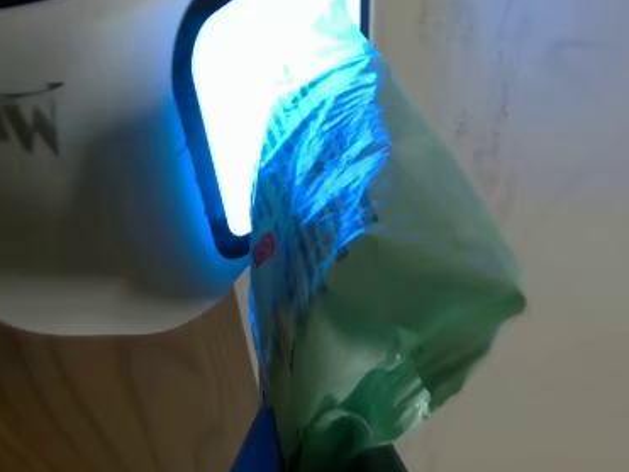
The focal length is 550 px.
<question>In this image, is the surface at (592,221) over 100 mm away from the camera? Yes or no?</question>
<answer>Yes</answer>
<question>How much distance lies between the surface at (582,201) and the surface at (517,421), point to point (millimetres)? No need to be exact. Just the number.</question>
<answer>202</answer>
<question>How far would I have to move to get from the surface at (82,411) to the surface at (224,469) in a straight line (millimetres)? No need to be exact. Just the number.</question>
<answer>213</answer>
<question>Not the pixel distance, the real one: how far is the surface at (602,90) from the surface at (623,311) (millimetres)? No need to be exact. Just the number.</question>
<answer>135</answer>
<question>Please tell me the depth of the surface at (582,201) as seen from the camera. (Unit: millimetres) No need to be exact. Just the number.</question>
<answer>233</answer>
<question>nearer the camera? the surface at (623,311) or the surface at (82,411)</question>
<answer>surface at (82,411)</answer>
<question>depth from camera for the surface at (517,421)
(Unit: millimetres) No need to be exact. Just the number.</question>
<answer>375</answer>
